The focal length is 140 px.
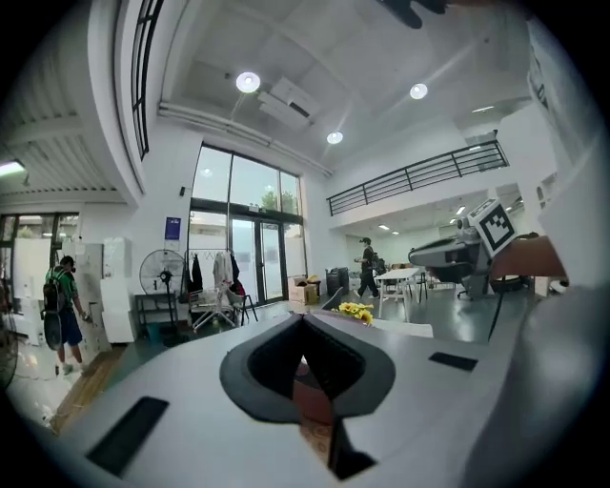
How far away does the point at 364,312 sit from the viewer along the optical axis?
61.5 cm

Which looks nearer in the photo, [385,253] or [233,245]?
[233,245]

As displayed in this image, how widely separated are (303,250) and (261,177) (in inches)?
111.15

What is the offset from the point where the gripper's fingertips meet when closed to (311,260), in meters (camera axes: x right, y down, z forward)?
(0.329, 0.489, 4.727)

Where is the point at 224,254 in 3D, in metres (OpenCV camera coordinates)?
(-1.609, 0.195, 2.811)

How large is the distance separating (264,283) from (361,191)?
4567mm

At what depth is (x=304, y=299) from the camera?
366.1cm

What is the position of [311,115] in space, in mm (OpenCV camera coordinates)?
(319, -4121, 3678)

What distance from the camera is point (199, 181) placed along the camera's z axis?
2992 millimetres

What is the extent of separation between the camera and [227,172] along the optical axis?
11.564 feet

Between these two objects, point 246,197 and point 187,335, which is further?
point 246,197

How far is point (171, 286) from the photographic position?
214.4cm

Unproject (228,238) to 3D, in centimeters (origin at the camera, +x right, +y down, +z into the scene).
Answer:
(-179.9, -14.8, 333.2)

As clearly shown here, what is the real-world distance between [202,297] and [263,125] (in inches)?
205.76

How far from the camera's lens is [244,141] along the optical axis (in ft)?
11.729

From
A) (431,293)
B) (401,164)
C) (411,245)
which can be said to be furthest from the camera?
(411,245)

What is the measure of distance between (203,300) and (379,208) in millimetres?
5479

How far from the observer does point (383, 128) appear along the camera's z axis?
374.5 cm

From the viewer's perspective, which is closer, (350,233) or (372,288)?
(372,288)

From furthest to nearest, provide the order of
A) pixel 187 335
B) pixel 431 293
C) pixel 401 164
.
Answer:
pixel 401 164, pixel 431 293, pixel 187 335

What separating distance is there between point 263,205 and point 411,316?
4521mm

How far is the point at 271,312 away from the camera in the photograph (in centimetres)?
325.1

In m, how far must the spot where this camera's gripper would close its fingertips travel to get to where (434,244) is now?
0.274

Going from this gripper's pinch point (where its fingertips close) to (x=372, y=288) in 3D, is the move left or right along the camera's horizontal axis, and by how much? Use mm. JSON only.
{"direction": "right", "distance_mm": 2019}

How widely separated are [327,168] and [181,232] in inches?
219.32

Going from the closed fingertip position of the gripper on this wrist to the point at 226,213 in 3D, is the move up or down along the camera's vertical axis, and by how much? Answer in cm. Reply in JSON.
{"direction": "up", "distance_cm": 85.9}

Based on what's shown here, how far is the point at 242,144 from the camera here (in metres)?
3.541
